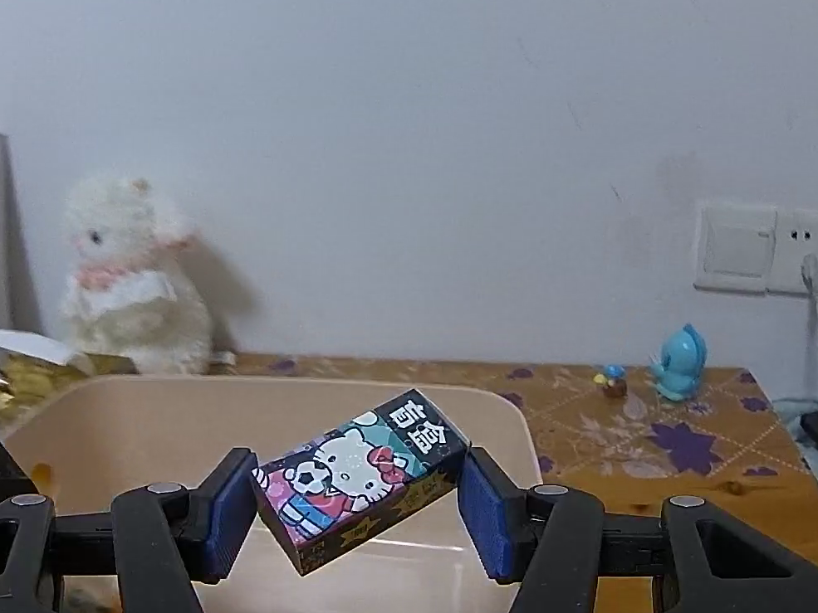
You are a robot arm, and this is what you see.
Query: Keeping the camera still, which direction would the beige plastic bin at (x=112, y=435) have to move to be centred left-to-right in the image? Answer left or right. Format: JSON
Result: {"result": "right"}
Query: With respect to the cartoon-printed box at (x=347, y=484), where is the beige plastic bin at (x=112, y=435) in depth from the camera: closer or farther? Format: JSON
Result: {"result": "farther"}
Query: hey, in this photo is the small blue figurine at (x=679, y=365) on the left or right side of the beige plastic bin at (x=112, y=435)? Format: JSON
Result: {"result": "right"}
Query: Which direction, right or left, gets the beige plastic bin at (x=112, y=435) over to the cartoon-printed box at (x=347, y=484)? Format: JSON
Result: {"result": "right"}
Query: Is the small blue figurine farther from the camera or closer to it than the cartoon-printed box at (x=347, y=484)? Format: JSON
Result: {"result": "farther"}
